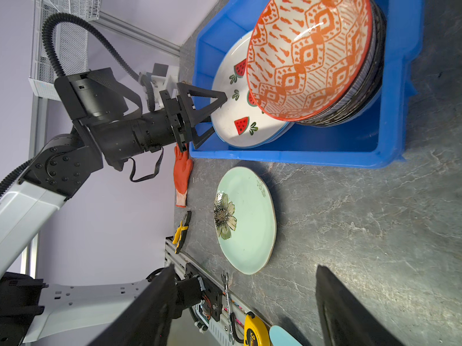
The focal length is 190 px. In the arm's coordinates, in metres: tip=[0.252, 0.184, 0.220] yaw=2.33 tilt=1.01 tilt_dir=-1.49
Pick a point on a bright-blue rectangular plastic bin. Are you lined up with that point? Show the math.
Bright-blue rectangular plastic bin: pixel (295, 156)
Where the gripper would land, going straight down: (383, 223)
Gap right in the image ≈ -0.050 m
Gap up in the image ≈ 0.071 m
Image right, in the arm's axes = (cos(yaw), sin(yaw)) = (cos(2.33), sin(2.33)) = (-0.688, 0.725)
Image up, in the arm's axes = (-sin(yaw), cos(yaw)) = (-0.725, -0.688)
Move = gap right × image right + gap up × image up = -0.050 × (-0.688, 0.725) + 0.071 × (-0.725, -0.688) = (-0.017, -0.085) m
Target = tip + move = (0.252, 0.184) + (-0.017, -0.085) = (0.235, 0.099) m
Distance to move = √((-0.017)² + (-0.085)²) = 0.087 m
Lined up (within 0.02 m)? 0.087 ≥ 0.02, so no
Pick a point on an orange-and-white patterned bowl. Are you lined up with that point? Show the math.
Orange-and-white patterned bowl: pixel (306, 60)
Where the gripper would land, going straight down: (383, 223)
Gap right in the image ≈ -0.041 m
Gap up in the image ≈ 0.175 m
Image right, in the arm's axes = (cos(yaw), sin(yaw)) = (cos(2.33), sin(2.33)) = (-0.688, 0.725)
Image up, in the arm's axes = (-sin(yaw), cos(yaw)) = (-0.725, -0.688)
Move = gap right × image right + gap up × image up = -0.041 × (-0.688, 0.725) + 0.175 × (-0.725, -0.688) = (-0.099, -0.150) m
Target = tip + move = (0.252, 0.184) + (-0.099, -0.150) = (0.153, 0.034) m
Distance to move = √((-0.099)² + (-0.150)²) = 0.180 m
Lined up (within 0.02 m)? 0.180 ≥ 0.02, so no
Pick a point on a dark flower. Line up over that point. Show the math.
Dark flower: pixel (224, 216)
Where the gripper would land, going straight down: (383, 223)
Gap right in the image ≈ -0.314 m
Gap up in the image ≈ -0.024 m, ignoring height (the point only appears above the landing spot because of the viewpoint)
Image right, in the arm's axes = (cos(yaw), sin(yaw)) = (cos(2.33), sin(2.33)) = (-0.688, 0.725)
Image up, in the arm's axes = (-sin(yaw), cos(yaw)) = (-0.725, -0.688)
Move = gap right × image right + gap up × image up = -0.314 × (-0.688, 0.725) + (-0.024) × (-0.725, -0.688) = (0.233, -0.211) m
Target = tip + move = (0.252, 0.184) + (0.233, -0.211) = (0.485, -0.027) m
Distance to move = √(0.233² + (-0.211)²) = 0.314 m
Lined up to begin with (within 0.02 m)? 0.314 ≥ 0.02, so no
